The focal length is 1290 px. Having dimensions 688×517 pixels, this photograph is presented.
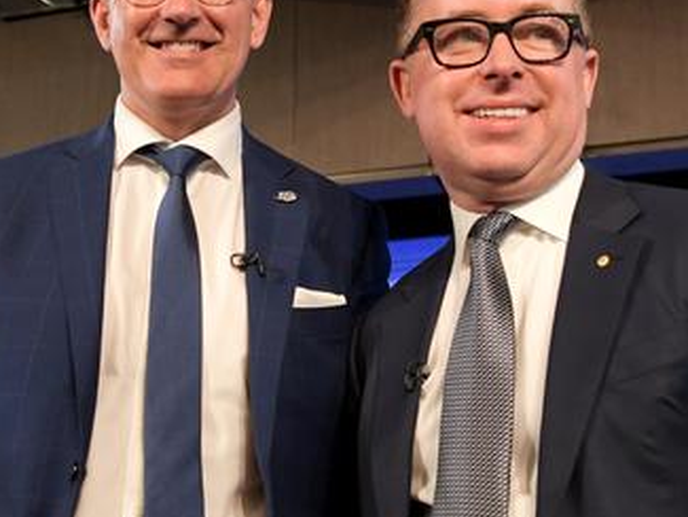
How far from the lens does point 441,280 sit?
1.67m

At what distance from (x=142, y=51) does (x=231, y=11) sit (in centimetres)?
13

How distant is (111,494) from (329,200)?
21.3 inches

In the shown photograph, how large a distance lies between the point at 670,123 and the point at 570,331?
224 cm

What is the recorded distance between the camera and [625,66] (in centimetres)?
361

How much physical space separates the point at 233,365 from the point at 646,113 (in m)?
2.21

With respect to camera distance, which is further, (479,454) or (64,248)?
(64,248)

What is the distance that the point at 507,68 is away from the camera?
1.56 m

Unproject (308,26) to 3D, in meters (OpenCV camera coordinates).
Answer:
(-0.11, -0.72, 3.98)

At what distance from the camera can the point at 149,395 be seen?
62.3 inches

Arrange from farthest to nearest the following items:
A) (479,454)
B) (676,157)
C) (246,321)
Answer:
(676,157) → (246,321) → (479,454)

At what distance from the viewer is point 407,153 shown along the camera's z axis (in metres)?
3.79

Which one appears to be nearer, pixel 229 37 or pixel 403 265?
pixel 229 37

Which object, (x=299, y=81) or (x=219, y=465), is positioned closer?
(x=219, y=465)

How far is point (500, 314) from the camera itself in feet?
4.88

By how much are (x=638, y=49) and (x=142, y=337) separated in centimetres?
234

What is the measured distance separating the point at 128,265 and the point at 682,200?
2.33ft

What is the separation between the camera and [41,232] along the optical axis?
1705mm

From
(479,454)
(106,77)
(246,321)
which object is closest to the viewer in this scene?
(479,454)

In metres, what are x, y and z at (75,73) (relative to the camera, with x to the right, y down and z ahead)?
(-0.89, -0.61, 4.27)

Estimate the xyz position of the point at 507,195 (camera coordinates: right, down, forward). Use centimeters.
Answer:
(20, -8, 160)

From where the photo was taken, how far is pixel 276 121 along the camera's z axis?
156 inches

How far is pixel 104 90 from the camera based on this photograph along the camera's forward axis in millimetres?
4219
